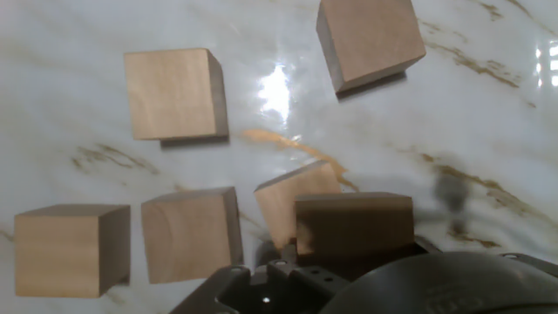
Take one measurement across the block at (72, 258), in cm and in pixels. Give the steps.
Real span ≈ 7.1 cm
Edge pixels: (72, 205), (72, 296)
Apparent span = 296 − 205 = 91 px
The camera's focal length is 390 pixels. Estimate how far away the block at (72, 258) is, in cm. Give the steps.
Depth = focal length × real span ÷ apparent span = 390 × 7.1 ÷ 91 = 30.4 cm
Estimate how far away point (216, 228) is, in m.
0.276
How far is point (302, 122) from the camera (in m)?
0.333
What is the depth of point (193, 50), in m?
0.274
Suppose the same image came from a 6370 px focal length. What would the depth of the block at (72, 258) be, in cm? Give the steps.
Depth = focal length × real span ÷ apparent span = 6370 × 7.1 ÷ 91 = 497.0 cm
